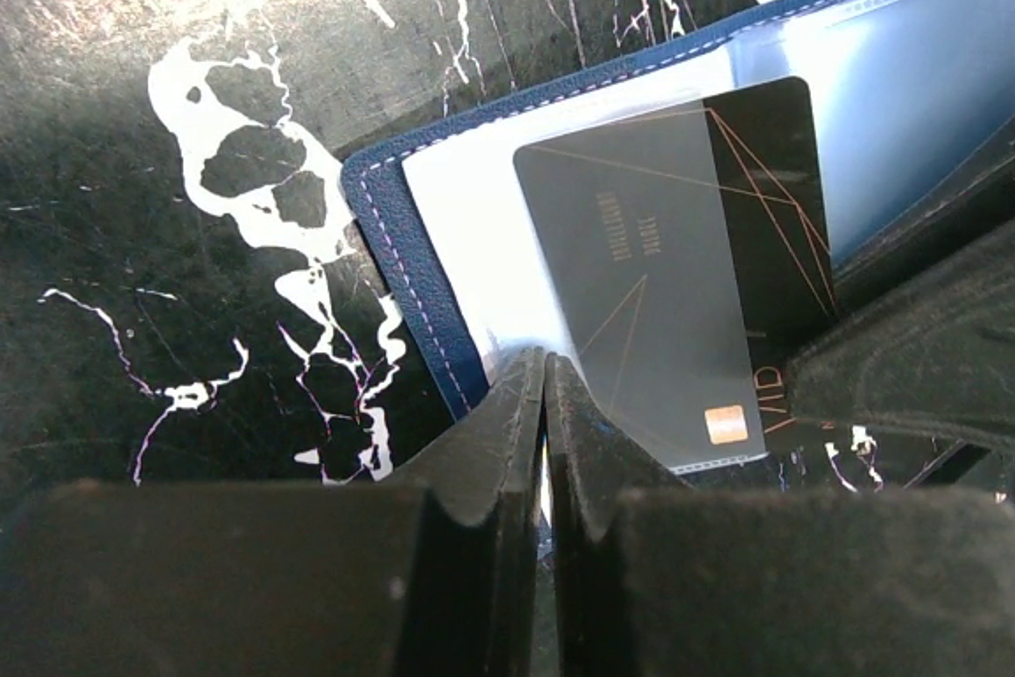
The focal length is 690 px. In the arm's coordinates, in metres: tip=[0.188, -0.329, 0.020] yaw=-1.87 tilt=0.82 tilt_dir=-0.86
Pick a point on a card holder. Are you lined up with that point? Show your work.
Card holder: pixel (922, 50)
Spot straight below the gripper: (528, 362)
Gap right in the image ≈ 0.060 m
Gap up in the image ≈ 0.067 m
Image right, in the arm's axes = (cos(yaw), sin(yaw)) = (cos(-1.87), sin(-1.87)) = (-0.295, -0.956)
Image up, in the arm's axes = (-sin(yaw), cos(yaw)) = (0.956, -0.295)
Move = gap right × image right + gap up × image up = 0.060 × (-0.295, -0.956) + 0.067 × (0.956, -0.295) = (0.046, -0.077) m
New position = tip + move = (0.188, -0.329) + (0.046, -0.077) = (0.234, -0.406) m
Length of the move = √(0.046² + (-0.077)²) = 0.090 m
Lined up (within 0.02 m)? 0.090 ≥ 0.02, so no
